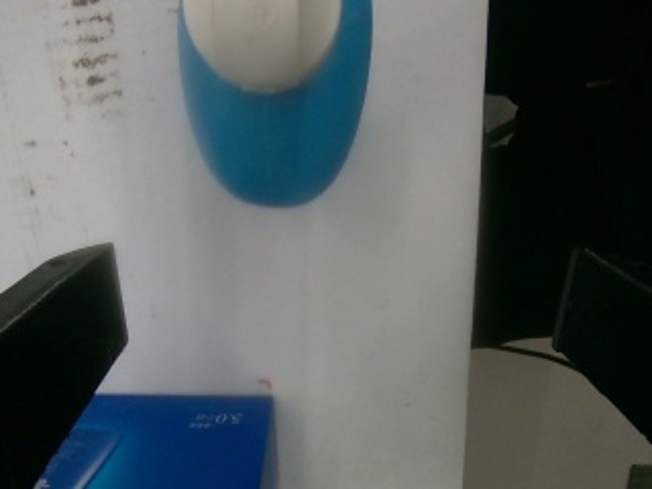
Give me the direct distance from the bottle at pixel (274, 113) to the box at pixel (168, 445). Give it in mm. Answer in a sentence.
Answer:
Between the bottle at pixel (274, 113) and the box at pixel (168, 445), the distance is 237mm.
Please report the distance between the lens and the surface at (190, 276). Give it in mm. Tell me briefly.
Answer:
The surface at (190, 276) appears at a camera distance of 296mm.
camera to the box at pixel (168, 445) distance pls
Give it in mm. Answer in a sentence.
Answer:
Along the camera's viewing axis, the box at pixel (168, 445) is 265mm out.
Work out how much farther the surface at (455, 100) lies from the camera than the bottle at pixel (274, 113) does. Give it in mm. Answer in a sentence.
Answer:
Along the optical axis, the surface at (455, 100) is offset behind the bottle at pixel (274, 113) by 166mm.
Would the surface at (388, 212) be more than 500mm from the camera in this shot? Reply YES or NO.
Answer:
NO.
Distance of the surface at (82, 202) from the lens in mm? Answer in a sentence.
Answer:
In this image, the depth of the surface at (82, 202) is roughly 283mm.
